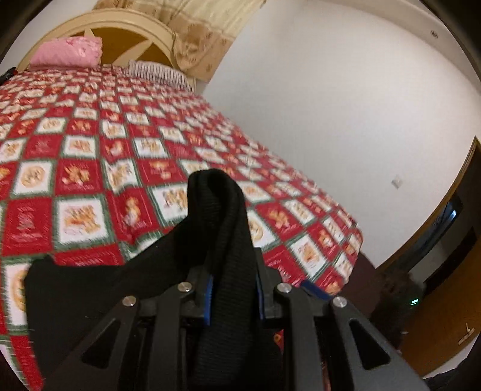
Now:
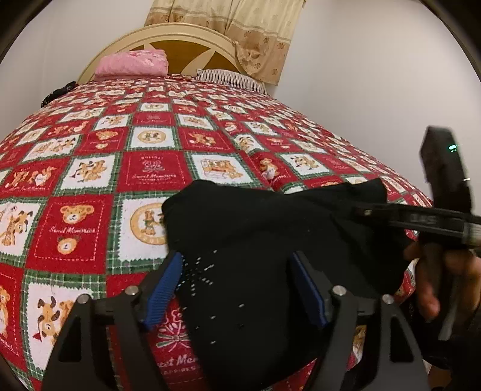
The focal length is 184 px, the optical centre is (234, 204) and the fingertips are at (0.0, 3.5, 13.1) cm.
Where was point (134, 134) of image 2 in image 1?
[20, 173]
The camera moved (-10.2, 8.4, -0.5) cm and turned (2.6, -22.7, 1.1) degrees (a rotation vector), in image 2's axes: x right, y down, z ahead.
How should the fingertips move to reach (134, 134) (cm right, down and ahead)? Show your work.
Match in image 1: (20, 173)
Lens distortion: large, but it mostly cancels out here
Without the rotation = (20, 173) rotated by (-2.6, 22.7, -1.1) degrees = (142, 191)
Disparity in y = 191 - 134 = 57 px
Pixels from centre = 191 - 204 = -13 px
Depth = (focal length · move down - pixels from centre · move ahead) / disparity = (184 · 8.4 - (-13) · (-0.5)) / 57 = (1545.6 - 6.5) / 57 = 1539.1 / 57 = 27.0 cm
Right of the camera ≈ -17.5 cm
Down from the camera ≈ -12.3 cm
Offset = (right, down, depth) - fingertips = (-17.5, -12.3, 27.0) - (0.0, 3.5, 13.1) = (-17.5, -15.8, 13.9) cm
Would the fingertips close on that exact spot? no
